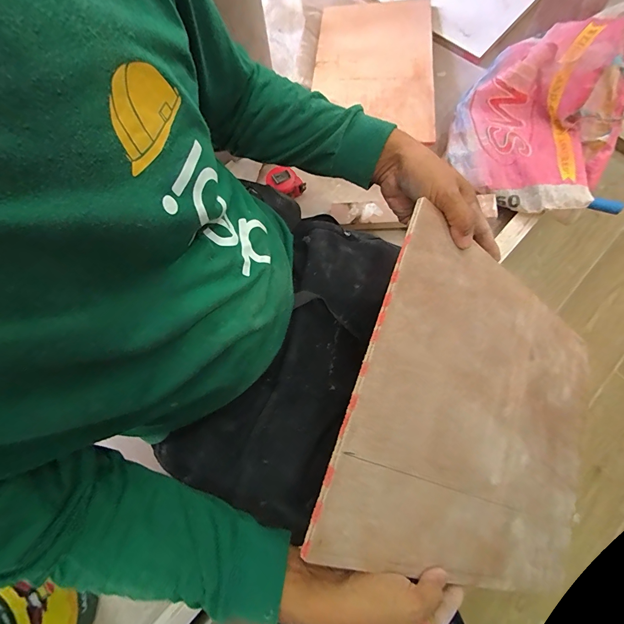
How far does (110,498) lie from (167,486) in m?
0.051

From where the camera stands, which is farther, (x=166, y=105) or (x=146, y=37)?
(x=166, y=105)

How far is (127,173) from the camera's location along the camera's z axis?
0.731 ft

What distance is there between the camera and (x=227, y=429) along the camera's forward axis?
0.425m

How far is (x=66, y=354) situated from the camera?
22.4 cm

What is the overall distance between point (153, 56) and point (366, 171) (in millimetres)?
255

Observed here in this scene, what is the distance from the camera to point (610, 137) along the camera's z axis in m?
0.588

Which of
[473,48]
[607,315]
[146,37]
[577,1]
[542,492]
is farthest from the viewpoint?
[607,315]

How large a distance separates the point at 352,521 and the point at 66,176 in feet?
1.090

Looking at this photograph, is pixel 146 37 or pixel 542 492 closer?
pixel 146 37

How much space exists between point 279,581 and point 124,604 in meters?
0.383

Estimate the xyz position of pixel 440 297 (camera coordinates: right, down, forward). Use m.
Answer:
(0.141, -0.016, 0.377)

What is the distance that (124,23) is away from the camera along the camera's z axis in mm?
198

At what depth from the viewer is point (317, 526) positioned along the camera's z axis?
288 mm

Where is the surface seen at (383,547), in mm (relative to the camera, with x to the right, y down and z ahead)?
(66, 218, 316)

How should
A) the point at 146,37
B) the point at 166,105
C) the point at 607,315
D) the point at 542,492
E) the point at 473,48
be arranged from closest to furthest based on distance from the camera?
the point at 146,37 < the point at 166,105 < the point at 542,492 < the point at 473,48 < the point at 607,315

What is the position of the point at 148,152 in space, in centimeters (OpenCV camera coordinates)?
(-11.0, -10.8, 23.1)

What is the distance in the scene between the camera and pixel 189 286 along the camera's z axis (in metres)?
0.303

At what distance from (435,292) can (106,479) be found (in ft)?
1.254

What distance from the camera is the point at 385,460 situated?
0.324 meters

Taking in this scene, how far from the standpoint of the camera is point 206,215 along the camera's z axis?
0.933 feet

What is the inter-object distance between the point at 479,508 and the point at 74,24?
53.4 cm

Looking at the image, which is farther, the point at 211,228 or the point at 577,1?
the point at 577,1
